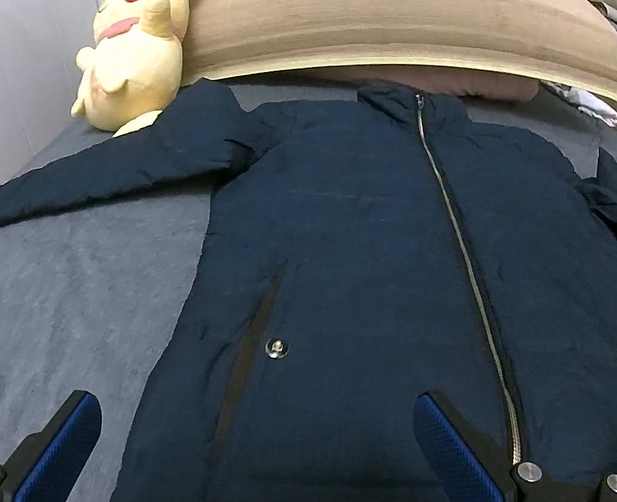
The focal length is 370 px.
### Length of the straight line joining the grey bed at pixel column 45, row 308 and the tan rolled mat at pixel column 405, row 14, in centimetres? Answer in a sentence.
The estimated distance from the tan rolled mat at pixel column 405, row 14 to the grey bed at pixel column 45, row 308 is 63.3 centimetres.

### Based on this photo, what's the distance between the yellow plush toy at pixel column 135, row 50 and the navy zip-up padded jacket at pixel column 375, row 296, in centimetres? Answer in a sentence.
In the real scene, the yellow plush toy at pixel column 135, row 50 and the navy zip-up padded jacket at pixel column 375, row 296 are separated by 46.9 centimetres, point to point.

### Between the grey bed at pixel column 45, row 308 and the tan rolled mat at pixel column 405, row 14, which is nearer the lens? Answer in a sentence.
Of the tan rolled mat at pixel column 405, row 14 and the grey bed at pixel column 45, row 308, nearest the camera position is the grey bed.

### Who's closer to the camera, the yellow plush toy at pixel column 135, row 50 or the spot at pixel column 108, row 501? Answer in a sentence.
Of the yellow plush toy at pixel column 135, row 50 and the spot at pixel column 108, row 501, the one in front from the camera's view is the spot at pixel column 108, row 501.

